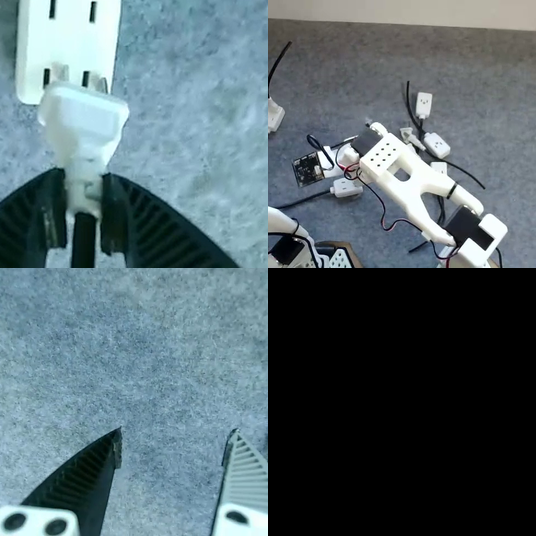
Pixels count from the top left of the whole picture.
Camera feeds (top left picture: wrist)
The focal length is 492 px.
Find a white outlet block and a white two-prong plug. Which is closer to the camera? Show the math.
White outlet block: pixel (69, 33), depth: about 17.4 cm
White two-prong plug: pixel (81, 127), depth: about 12.8 cm
Comparison: 12.8 < 17.4
Closer to the camera: white two-prong plug
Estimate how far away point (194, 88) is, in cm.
20.5
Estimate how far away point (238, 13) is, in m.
0.20
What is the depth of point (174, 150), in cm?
21.3
